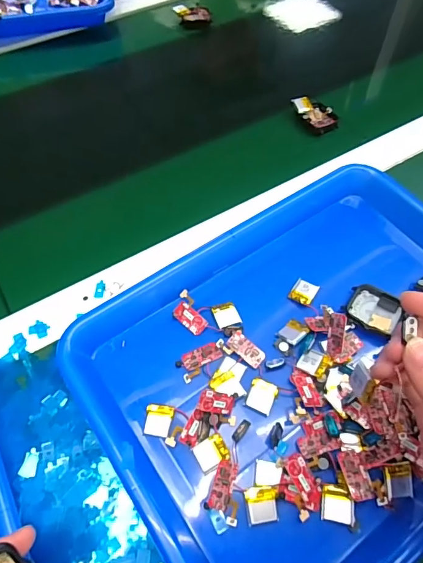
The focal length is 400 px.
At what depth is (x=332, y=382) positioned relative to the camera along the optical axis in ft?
0.982

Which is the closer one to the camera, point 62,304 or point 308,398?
point 308,398

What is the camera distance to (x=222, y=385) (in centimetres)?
29.4

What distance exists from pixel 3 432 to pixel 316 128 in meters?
0.420

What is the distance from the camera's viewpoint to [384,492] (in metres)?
0.261

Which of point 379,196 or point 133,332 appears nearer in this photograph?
point 133,332

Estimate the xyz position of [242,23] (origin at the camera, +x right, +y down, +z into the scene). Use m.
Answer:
(0.079, -0.659, 1.031)

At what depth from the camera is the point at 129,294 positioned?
1.043 ft

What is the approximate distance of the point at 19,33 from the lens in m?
0.545

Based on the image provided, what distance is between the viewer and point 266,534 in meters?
0.254

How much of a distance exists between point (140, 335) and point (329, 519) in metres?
0.185

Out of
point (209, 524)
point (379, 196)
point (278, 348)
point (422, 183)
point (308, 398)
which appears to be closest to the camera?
point (209, 524)

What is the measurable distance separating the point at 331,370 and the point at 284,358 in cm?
3.7

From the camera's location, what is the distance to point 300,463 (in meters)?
0.267

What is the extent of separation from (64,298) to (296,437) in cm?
21.6

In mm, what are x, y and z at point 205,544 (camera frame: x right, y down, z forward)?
(-4, 163, 250)

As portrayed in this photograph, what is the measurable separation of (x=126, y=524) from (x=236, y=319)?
161 mm

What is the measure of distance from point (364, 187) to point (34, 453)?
14.06 inches

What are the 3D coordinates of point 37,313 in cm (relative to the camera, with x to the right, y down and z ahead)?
(-14.5, 2.6, 33.6)

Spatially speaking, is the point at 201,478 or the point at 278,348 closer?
the point at 201,478

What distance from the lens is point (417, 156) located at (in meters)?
0.438

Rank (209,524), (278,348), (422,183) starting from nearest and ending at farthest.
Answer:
(209,524) < (278,348) < (422,183)

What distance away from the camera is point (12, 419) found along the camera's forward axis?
0.293 m
